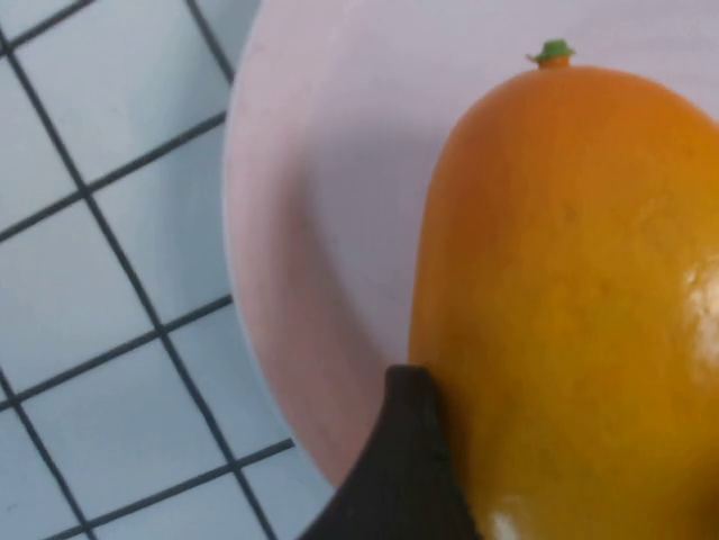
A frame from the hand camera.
- lens-to-pixel <567, 495> distance (m): 0.087
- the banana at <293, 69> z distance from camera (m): Not in this picture.
- measured depth of the pink plate at <327, 225> (m): 0.177
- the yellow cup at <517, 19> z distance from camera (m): No yellow cup in view.
